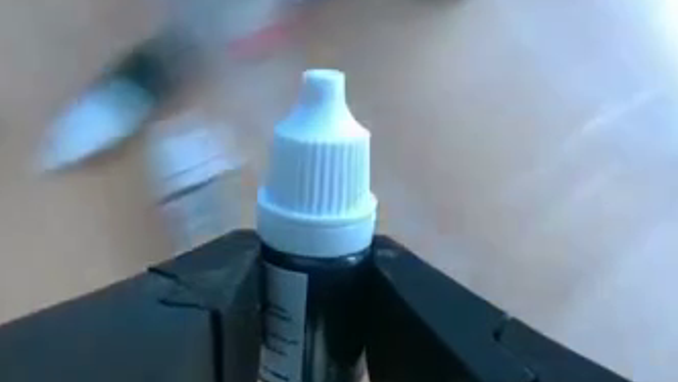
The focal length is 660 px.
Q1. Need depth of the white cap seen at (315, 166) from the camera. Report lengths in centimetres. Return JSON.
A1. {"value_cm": 9}

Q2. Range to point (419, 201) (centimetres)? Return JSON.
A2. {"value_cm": 23}

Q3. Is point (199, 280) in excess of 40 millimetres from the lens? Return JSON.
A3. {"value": true}

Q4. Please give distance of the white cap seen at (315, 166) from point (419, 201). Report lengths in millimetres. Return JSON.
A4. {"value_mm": 144}

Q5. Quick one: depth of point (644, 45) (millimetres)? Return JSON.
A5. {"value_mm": 270}

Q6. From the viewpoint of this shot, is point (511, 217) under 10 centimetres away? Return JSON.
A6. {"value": false}

